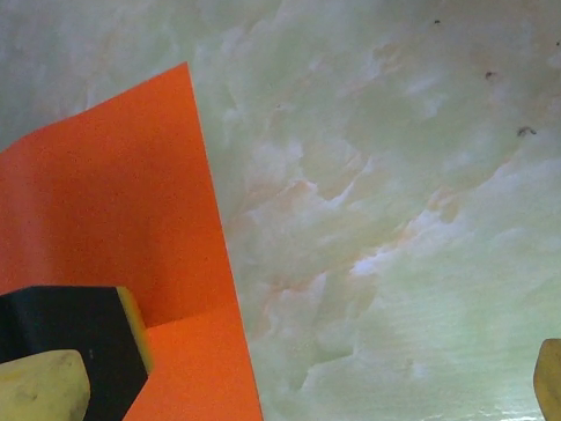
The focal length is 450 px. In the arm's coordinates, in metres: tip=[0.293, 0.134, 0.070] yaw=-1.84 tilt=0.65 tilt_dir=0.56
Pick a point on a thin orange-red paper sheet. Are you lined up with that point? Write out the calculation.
Thin orange-red paper sheet: at (102, 199)
Spot straight below the gripper: (399, 300)
Gap right in the picture: about -0.139 m
Gap up in the picture: about 0.033 m
Picture right, in the arm's axes = (cos(yaw), sin(yaw)) = (cos(-1.84), sin(-1.84)) = (-0.266, -0.964)
Picture up, in the arm's axes = (-sin(yaw), cos(yaw)) = (0.964, -0.266)
Move = gap right * picture right + gap up * picture up = -0.139 * (-0.266, -0.964) + 0.033 * (0.964, -0.266) = (0.069, 0.125) m
Goal = tip + move = (0.293, 0.134) + (0.069, 0.125) = (0.362, 0.259) m
Length of the move = sqrt(0.069^2 + 0.125^2) = 0.143 m
Lined up (within 0.02 m)? 0.143 >= 0.02, so no
